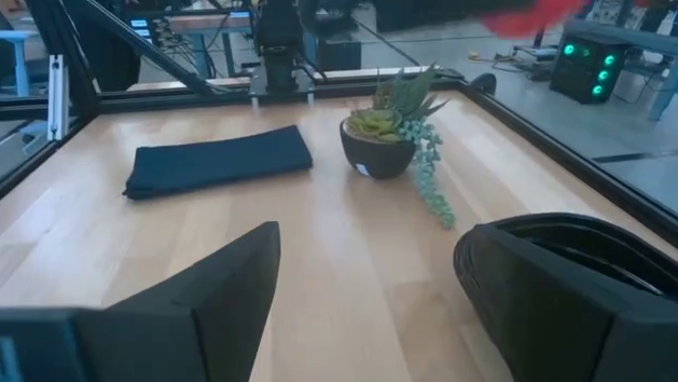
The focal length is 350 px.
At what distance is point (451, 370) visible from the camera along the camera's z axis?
236mm

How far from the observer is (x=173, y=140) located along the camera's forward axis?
1.814 ft

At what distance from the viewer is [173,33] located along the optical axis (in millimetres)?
1709

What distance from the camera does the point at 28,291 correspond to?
30.3cm

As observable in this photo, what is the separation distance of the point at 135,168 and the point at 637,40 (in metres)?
3.226

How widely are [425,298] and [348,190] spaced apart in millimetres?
174

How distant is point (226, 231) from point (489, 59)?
3.719 meters

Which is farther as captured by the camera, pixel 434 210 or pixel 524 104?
pixel 524 104

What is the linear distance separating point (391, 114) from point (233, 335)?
368 millimetres

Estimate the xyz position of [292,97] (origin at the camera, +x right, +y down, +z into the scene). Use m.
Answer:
(-0.090, -0.181, 0.681)

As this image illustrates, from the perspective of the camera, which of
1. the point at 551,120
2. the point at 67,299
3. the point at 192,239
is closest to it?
the point at 67,299

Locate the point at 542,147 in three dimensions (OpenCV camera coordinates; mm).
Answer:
(291, -62, 496)

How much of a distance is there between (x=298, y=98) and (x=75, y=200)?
1.324 feet

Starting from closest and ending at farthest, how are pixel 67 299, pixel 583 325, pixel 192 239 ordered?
1. pixel 583 325
2. pixel 67 299
3. pixel 192 239

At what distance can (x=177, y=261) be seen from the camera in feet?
1.085

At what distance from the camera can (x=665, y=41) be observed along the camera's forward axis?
2.285m

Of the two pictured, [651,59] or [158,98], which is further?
[651,59]

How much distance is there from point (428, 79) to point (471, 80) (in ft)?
1.152

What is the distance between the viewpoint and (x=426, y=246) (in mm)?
339

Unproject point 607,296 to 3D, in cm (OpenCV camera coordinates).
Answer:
(4.7, 1.9, 6.1)

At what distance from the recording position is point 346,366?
0.791 feet

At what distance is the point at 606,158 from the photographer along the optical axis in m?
1.997

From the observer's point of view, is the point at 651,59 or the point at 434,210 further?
the point at 651,59
